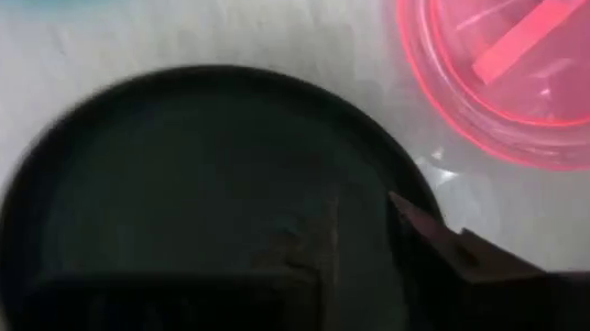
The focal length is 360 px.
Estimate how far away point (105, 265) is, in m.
0.169
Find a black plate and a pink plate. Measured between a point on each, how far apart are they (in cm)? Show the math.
Black plate: at (189, 177), depth: about 16.0 cm
Pink plate: at (531, 45), depth: about 15.9 cm
Difference in the image plane: about 16.3 cm
Depth difference = 16.0 - 15.9 = 0.1 cm
Total distance = sqrt(difference in the image plane^2 + depth difference^2) = sqrt(16.3^2 + 0.1^2) = 16.3 cm
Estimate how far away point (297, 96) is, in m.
0.154
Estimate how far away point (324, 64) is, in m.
0.163
